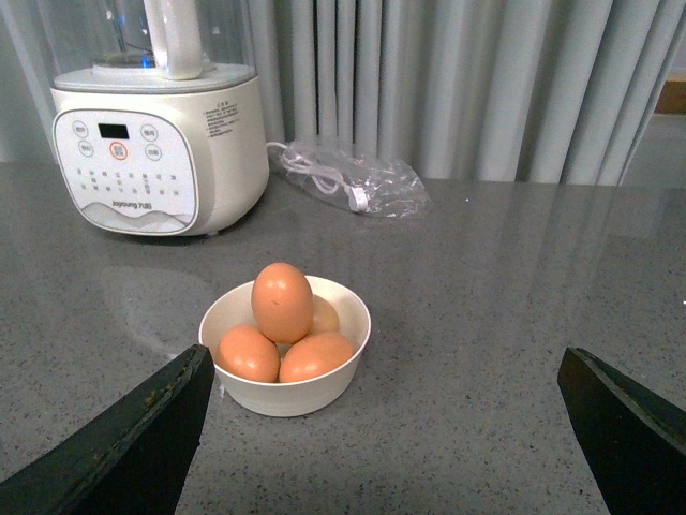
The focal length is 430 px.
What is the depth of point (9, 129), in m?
0.742
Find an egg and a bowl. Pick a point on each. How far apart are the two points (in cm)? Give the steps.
Egg: at (282, 300), depth ≈ 28.0 cm
Bowl: at (274, 399), depth ≈ 27.0 cm
Offset across the image ≈ 6.2 cm
Depth offset = 28.0 - 27.0 = 1.0 cm
Distance = √(offset across the image² + depth offset²) = √(6.2² + 1.0²) = 6.3 cm
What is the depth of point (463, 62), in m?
0.622
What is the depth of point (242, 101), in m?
0.471
